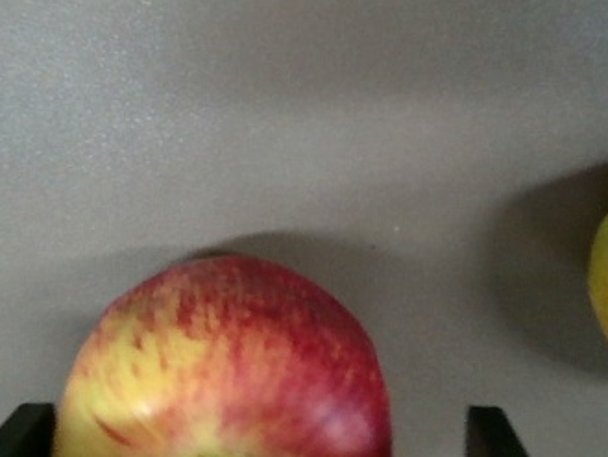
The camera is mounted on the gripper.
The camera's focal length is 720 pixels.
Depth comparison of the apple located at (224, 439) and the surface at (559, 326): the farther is the surface at (559, 326).
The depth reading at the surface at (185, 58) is 18 centimetres.
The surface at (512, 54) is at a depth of 17 centimetres.
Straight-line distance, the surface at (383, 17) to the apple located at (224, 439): 10 centimetres.
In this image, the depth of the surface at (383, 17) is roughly 17 centimetres.
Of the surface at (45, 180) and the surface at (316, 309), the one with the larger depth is the surface at (45, 180).
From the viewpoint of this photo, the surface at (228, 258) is 17 centimetres away.
